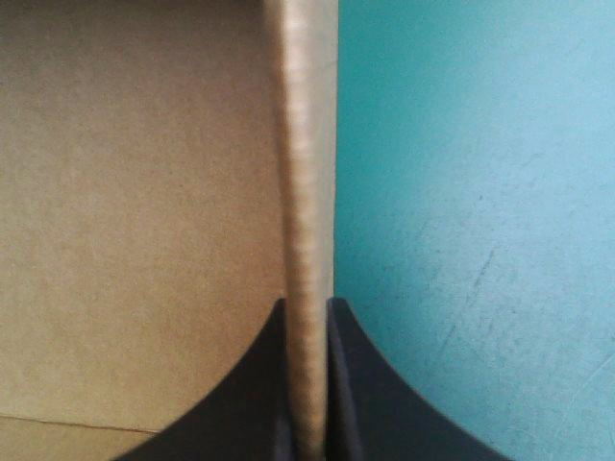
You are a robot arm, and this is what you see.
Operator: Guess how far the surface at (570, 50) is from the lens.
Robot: 34.6 cm
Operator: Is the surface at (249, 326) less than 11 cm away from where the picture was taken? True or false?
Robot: False
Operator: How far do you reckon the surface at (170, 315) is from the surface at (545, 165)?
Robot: 26.8 cm
